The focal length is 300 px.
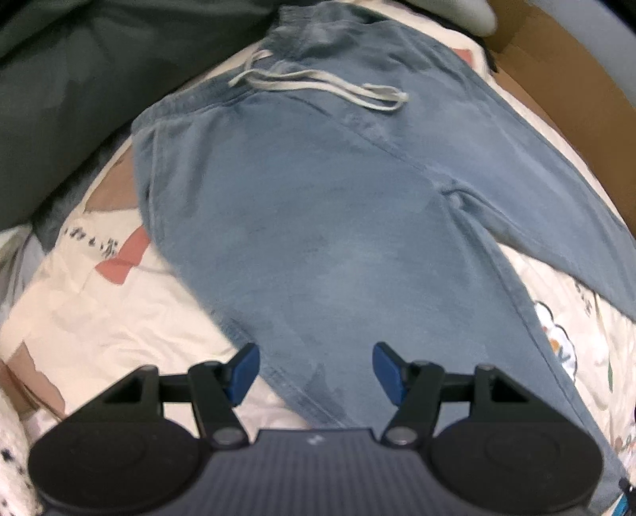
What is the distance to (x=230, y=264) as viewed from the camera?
0.240m

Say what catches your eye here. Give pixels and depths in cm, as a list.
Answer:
- jeans [318, 222]: 25.4 cm

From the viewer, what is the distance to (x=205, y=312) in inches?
9.53

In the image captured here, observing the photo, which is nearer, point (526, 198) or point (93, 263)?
point (93, 263)

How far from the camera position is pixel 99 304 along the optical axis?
0.749 feet

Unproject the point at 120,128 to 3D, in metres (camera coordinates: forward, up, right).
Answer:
(0.274, 0.192, -0.247)

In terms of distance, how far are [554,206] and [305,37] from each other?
0.416 m

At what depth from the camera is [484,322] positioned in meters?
0.238

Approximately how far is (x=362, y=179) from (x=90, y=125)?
0.304 metres

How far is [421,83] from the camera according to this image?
296 millimetres

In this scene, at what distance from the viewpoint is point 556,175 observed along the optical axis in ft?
1.124

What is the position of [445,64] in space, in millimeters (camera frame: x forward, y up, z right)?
(303, 302, 176)

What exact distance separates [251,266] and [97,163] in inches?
9.94

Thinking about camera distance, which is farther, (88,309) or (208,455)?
(88,309)

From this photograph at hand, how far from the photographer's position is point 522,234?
0.306m

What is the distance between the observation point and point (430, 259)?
25.2 centimetres

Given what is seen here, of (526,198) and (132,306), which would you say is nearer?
(132,306)

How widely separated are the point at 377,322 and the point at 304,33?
34.3 cm
